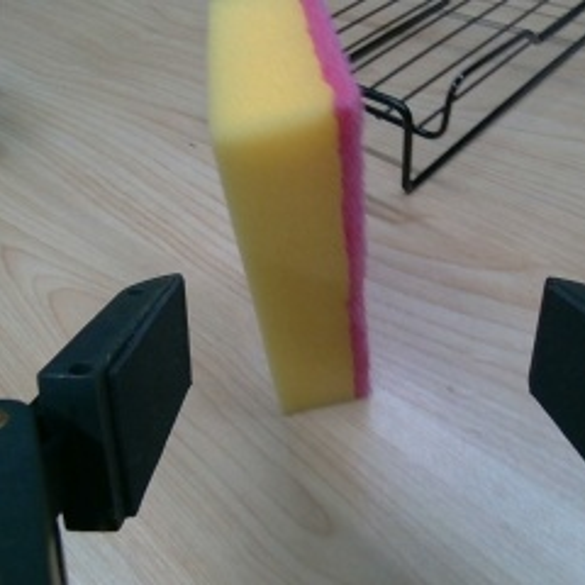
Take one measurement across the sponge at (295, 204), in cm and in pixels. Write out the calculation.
Actual span ≈ 2.8 cm
Endpoints: (229, 206), (361, 203)
Span in pixels = √((361 − 229)² + (206 − 203)²) = 132 px
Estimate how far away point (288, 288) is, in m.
0.132
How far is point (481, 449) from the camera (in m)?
0.165
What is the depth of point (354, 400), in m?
0.180
